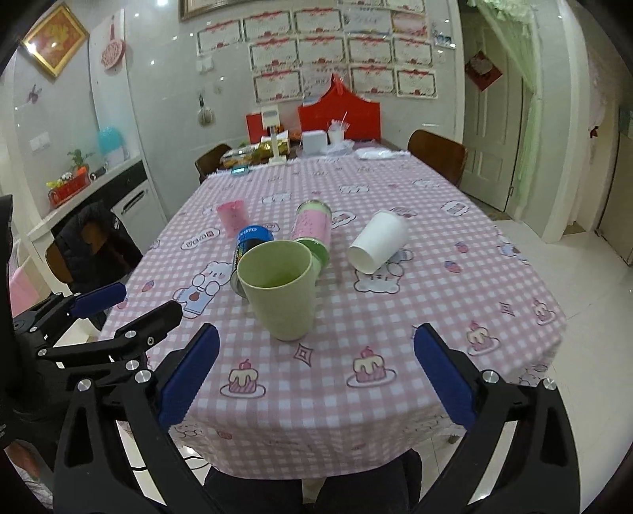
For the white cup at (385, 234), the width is 6 centimeters.
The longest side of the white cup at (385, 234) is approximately 11 centimeters.
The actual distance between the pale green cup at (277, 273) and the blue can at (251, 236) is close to 11 centimeters.
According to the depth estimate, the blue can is 37 centimeters from the camera.
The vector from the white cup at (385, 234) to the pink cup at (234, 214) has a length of 29 centimeters.
